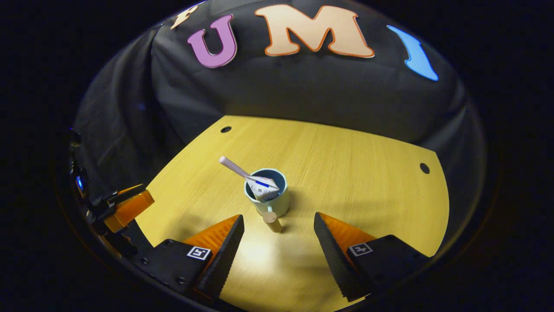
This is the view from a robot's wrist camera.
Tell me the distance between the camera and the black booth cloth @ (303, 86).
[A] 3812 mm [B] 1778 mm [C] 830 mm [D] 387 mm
D

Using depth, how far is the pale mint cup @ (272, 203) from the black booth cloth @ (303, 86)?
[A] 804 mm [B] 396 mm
B

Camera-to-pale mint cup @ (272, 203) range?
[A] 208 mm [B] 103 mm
A

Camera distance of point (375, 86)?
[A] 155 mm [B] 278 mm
B

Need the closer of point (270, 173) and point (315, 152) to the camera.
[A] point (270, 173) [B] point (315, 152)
A

